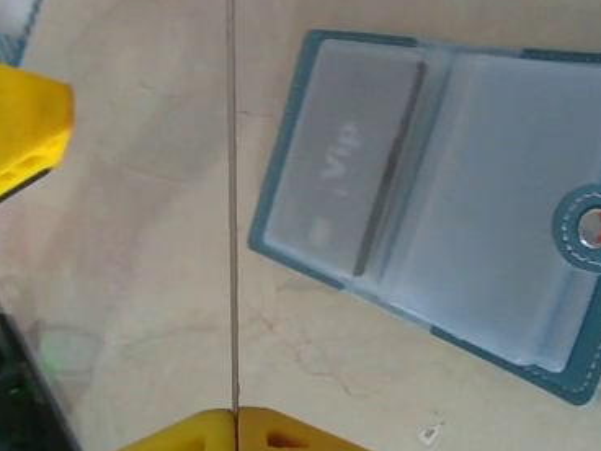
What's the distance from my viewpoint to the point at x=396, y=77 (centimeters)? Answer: Looks like 25.9 cm.
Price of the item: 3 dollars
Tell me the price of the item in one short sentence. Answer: The item costs 3 dollars.
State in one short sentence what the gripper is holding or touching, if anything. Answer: The gripper doesn't appear to be holding anything.
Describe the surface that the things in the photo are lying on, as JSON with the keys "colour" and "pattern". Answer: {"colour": "beige", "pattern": "faint marble-like veins with a straight dark line"}
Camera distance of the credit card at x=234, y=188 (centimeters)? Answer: It's about 32.8 cm away.
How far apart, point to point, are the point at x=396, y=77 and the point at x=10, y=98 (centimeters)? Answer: My estimate is 14.6 cm.
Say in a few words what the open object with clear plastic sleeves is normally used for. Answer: Holding cards
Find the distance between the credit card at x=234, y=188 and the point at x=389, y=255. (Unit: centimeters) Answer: Best guess: 10.8 cm.
